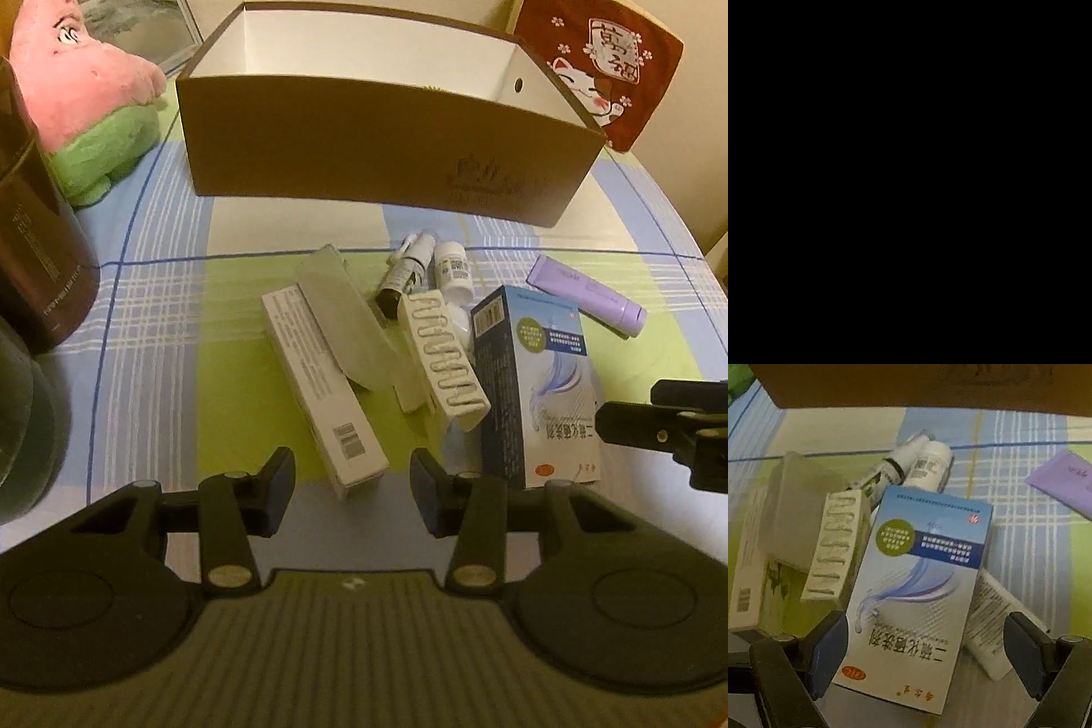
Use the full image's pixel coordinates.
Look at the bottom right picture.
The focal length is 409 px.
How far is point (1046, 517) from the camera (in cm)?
27.7
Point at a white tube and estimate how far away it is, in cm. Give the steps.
Pixel: (993, 625)
Endpoints: (968, 650), (1016, 598)
Size in the image = √((1016 - 968)² + (650 - 598)²) = 71 px
True size ≈ 4.4 cm
Depth = focal length × true size / size in the image = 409 × 4.4 / 71 = 25.3 cm
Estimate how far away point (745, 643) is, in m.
0.278
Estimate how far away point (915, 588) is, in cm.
21.2
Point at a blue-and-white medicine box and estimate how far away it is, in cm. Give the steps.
Pixel: (921, 580)
Endpoints: (884, 699), (939, 493)
Size in the image = √((939 - 884)² + (699 - 493)²) = 213 px
True size ≈ 11.6 cm
Depth = focal length × true size / size in the image = 409 × 11.6 / 213 = 22.3 cm
